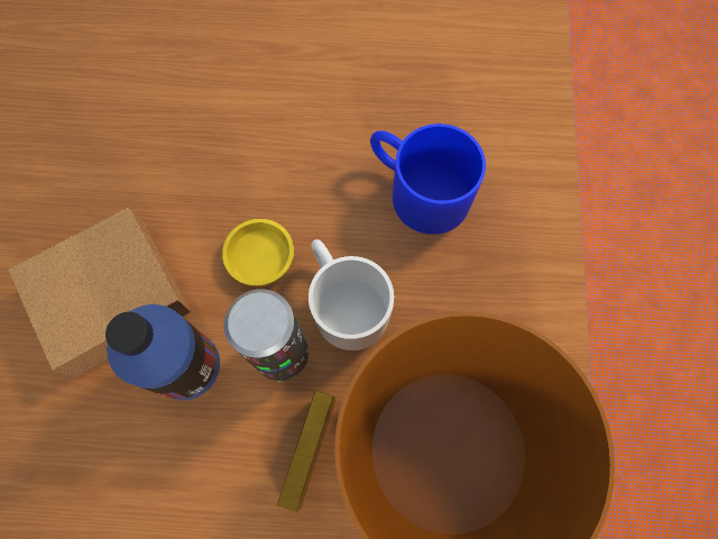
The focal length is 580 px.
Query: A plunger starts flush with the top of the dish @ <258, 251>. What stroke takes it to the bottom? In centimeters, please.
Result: 1.3 centimeters.
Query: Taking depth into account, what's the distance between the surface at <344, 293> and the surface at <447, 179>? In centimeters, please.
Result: 16.6 centimeters.
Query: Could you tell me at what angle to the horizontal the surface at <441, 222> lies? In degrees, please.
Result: 89 deg.
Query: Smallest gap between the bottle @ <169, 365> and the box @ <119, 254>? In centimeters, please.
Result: 1.2 centimeters.
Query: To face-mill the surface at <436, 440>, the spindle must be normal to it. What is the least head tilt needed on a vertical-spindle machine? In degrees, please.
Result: 0 deg.
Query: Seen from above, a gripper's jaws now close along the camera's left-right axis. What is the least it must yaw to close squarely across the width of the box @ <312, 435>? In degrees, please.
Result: 18 deg.
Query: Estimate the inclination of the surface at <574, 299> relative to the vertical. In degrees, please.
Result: 90 deg.
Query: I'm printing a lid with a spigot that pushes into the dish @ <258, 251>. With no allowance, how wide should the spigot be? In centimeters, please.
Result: 6.3 centimeters.
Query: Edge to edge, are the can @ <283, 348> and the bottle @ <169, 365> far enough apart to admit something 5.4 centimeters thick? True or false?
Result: False.
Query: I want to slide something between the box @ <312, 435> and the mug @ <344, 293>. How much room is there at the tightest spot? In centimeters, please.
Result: 4.7 centimeters.
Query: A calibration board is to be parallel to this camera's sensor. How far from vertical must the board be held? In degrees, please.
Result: 71 deg.
